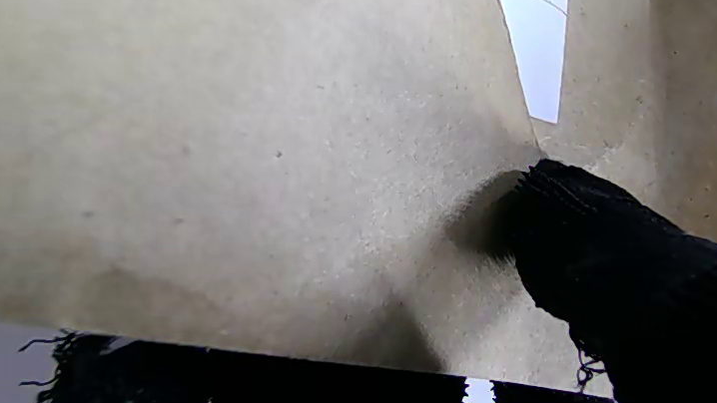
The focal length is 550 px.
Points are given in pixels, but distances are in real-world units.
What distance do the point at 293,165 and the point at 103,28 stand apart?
2.8cm

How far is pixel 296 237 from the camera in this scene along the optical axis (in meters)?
0.083

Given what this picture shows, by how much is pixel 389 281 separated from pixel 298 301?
0.052 ft

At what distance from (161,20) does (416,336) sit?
2.41 inches

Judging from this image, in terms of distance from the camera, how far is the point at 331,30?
84 mm

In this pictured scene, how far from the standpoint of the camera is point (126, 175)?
7.1 cm

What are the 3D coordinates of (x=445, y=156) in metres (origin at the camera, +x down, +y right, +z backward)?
(-0.008, 0.016, -0.095)

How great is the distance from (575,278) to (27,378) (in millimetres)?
443

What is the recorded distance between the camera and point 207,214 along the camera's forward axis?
0.251ft

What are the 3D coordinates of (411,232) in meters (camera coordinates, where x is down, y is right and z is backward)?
(0.005, 0.009, -0.091)

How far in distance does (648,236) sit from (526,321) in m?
0.043

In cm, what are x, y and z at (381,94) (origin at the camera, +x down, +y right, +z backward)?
(-1.7, 0.4, -8.9)

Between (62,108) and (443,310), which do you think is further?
(443,310)

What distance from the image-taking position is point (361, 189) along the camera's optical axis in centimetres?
8.8

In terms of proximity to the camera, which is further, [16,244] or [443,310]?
[443,310]

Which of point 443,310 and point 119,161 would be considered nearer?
point 119,161

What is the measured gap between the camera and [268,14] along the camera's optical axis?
0.259 feet

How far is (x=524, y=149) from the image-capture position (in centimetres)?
10.5

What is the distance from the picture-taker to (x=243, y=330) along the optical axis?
0.080m

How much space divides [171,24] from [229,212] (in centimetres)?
2.5

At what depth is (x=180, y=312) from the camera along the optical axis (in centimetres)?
7.6
